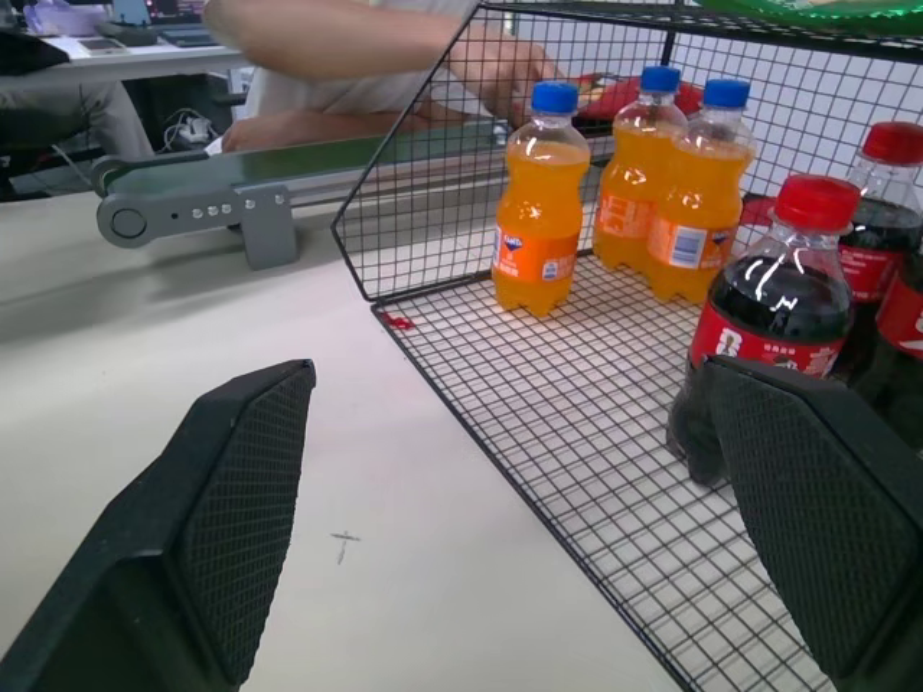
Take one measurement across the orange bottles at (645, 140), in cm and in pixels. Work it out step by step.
Actual size: about 16.5 cm
Edge pixels: (606, 266), (668, 68)
Size in pixels = sqrt((668 - 606)^2 + (266 - 68)^2) = 207 px
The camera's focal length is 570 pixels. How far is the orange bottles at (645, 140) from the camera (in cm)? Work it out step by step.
Distance = focal length * actual size / size in pixels = 570 * 16.5 / 207 = 45.4 cm
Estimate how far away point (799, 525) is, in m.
0.075
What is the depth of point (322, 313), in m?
0.432
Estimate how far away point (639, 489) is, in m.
0.296
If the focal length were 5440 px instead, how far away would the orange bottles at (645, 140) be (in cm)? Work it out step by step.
Distance = focal length * actual size / size in pixels = 5440 * 16.5 / 207 = 433.6 cm
